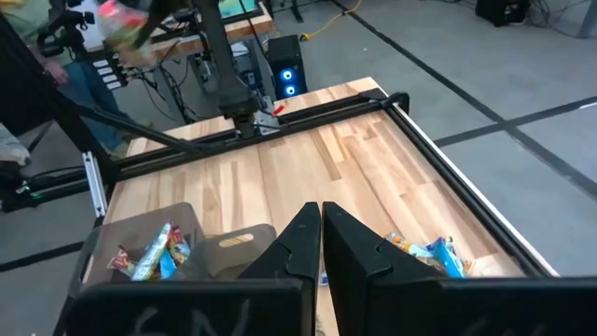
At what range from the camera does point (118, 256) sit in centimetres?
55.6

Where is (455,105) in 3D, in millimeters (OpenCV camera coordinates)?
(1140, -436, 2167)

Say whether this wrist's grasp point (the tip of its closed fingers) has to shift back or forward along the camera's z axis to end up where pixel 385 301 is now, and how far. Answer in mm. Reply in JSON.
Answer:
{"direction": "back", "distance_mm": 55}

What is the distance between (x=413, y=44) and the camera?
9.889ft

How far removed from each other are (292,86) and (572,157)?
1.689m

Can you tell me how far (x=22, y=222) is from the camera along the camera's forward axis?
201.6 cm

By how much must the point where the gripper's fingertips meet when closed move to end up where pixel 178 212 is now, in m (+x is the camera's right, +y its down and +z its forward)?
(-0.221, 0.064, 0.431)

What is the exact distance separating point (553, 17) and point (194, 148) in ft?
11.939

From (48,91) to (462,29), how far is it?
355.3 centimetres

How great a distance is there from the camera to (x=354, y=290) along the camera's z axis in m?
0.071

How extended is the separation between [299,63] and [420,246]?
70.41 inches

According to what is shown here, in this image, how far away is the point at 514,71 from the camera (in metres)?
2.363

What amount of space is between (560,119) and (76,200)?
10.600 ft

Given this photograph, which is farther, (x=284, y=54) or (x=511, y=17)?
(x=511, y=17)

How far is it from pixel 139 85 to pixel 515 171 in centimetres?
222.0

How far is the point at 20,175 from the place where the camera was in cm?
76.6

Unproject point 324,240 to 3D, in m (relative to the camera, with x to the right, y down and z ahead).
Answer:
(0.009, 0.023, 0.095)

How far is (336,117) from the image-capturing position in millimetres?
802

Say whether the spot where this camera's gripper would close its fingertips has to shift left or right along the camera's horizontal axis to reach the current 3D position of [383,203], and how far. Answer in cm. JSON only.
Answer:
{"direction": "right", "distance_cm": 15.7}

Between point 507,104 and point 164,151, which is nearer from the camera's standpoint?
point 164,151

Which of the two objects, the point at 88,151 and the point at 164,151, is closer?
the point at 88,151

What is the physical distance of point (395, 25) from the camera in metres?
3.473

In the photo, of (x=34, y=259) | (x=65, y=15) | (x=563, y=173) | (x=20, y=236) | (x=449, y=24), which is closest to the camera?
(x=65, y=15)

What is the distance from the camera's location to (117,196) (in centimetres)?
73.5

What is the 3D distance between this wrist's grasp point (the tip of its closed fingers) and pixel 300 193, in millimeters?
531

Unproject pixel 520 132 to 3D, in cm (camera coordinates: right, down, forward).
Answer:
(138.4, -20.8, 185.6)

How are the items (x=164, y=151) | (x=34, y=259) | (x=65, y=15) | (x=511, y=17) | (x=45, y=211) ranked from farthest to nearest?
(x=511, y=17) → (x=45, y=211) → (x=34, y=259) → (x=65, y=15) → (x=164, y=151)
